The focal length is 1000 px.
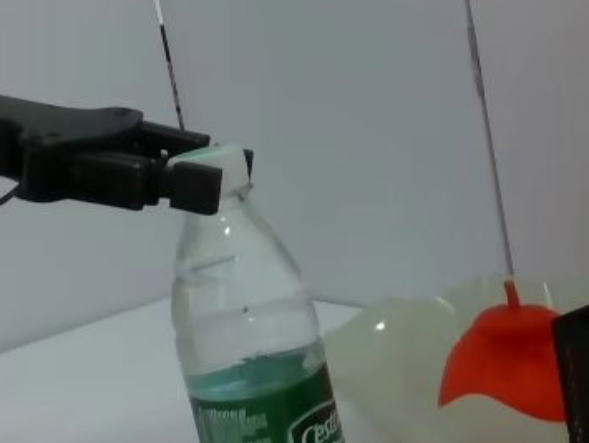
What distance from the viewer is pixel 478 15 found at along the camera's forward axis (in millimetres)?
664

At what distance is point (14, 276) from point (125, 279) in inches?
4.37

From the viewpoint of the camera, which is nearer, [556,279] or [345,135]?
[556,279]

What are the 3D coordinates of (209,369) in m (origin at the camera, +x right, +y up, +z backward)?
(-0.033, -0.058, -0.396)

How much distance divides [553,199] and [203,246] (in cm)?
32.8

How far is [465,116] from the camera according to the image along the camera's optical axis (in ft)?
2.285

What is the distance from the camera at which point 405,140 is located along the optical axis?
74.9 centimetres

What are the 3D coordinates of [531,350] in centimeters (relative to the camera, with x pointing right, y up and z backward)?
(11.4, -6.2, -49.8)

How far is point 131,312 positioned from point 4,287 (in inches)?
4.91

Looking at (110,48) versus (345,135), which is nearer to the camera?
(345,135)

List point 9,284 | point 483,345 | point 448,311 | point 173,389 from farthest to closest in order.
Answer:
point 9,284 > point 173,389 > point 448,311 > point 483,345

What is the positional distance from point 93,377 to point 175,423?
153 mm

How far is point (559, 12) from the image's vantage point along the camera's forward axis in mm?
613

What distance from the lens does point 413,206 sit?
760mm

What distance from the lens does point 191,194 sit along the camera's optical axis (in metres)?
0.394

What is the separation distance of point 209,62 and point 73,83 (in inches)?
5.05

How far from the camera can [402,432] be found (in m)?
0.504

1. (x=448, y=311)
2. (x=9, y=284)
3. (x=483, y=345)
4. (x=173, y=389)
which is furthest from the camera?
(x=9, y=284)

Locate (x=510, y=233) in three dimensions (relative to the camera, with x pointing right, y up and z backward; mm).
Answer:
(145, -7, -691)

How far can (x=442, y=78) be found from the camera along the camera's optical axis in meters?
0.704

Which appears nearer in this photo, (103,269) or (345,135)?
(345,135)

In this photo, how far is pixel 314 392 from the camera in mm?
399

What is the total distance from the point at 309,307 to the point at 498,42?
1.050 ft
